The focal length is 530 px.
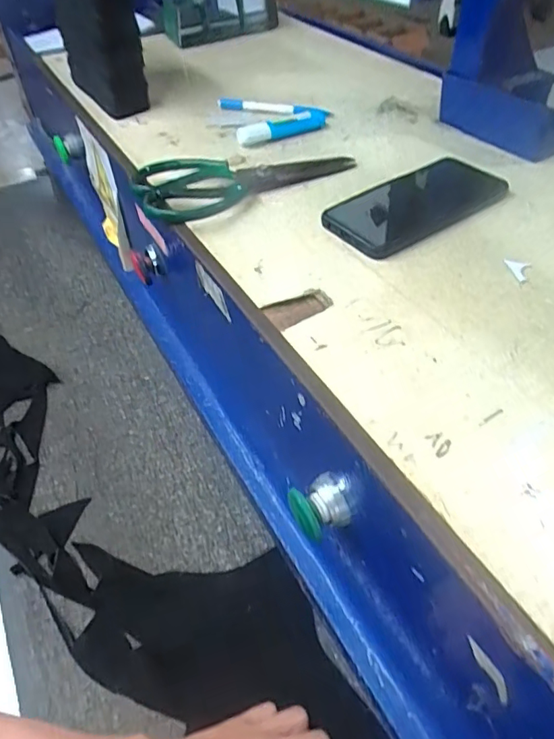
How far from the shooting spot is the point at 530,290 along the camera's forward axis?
1.265 feet

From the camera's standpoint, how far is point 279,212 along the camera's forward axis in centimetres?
47.4

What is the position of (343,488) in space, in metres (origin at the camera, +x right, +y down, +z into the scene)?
(0.043, 0.077, 0.342)

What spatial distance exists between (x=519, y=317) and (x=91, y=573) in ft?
1.537

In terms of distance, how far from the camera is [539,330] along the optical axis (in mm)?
357

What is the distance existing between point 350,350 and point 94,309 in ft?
1.985

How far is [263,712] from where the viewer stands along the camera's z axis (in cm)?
43.5

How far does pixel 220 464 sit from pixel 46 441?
0.726 feet

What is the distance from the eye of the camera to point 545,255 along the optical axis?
16.41 inches

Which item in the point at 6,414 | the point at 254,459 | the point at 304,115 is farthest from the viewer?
the point at 6,414

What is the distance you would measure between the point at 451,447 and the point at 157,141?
1.595 feet

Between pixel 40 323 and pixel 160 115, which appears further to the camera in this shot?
pixel 40 323

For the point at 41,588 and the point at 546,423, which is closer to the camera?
the point at 546,423

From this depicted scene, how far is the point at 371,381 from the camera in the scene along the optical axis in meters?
0.330

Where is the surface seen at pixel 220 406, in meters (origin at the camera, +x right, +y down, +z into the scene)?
(-0.061, 0.040, 0.561)

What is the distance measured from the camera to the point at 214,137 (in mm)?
584

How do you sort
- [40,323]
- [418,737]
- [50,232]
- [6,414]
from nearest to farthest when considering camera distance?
[418,737] < [6,414] < [40,323] < [50,232]

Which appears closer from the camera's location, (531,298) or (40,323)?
(531,298)

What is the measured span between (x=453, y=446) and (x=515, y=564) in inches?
2.72

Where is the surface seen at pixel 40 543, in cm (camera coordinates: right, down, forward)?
(-25.7, 18.8, 57.1)

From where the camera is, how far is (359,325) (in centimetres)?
36.8

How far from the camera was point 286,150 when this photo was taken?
0.565m

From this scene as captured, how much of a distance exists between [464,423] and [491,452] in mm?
22
